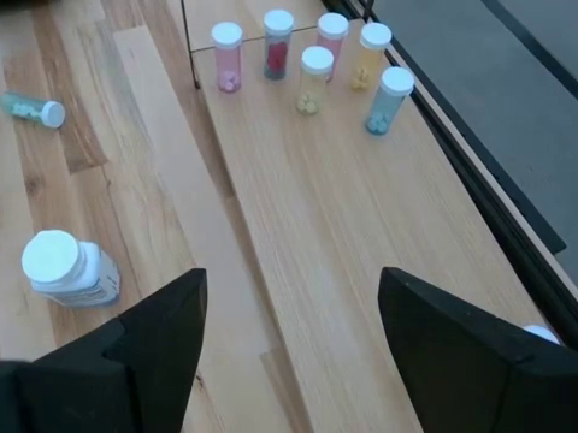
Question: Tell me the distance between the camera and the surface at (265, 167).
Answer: Approx. 35.1 cm

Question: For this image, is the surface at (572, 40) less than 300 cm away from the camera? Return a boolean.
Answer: True

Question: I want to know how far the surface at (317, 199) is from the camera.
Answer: Approx. 34.2 cm

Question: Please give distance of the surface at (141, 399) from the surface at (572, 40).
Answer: Approx. 224.9 cm

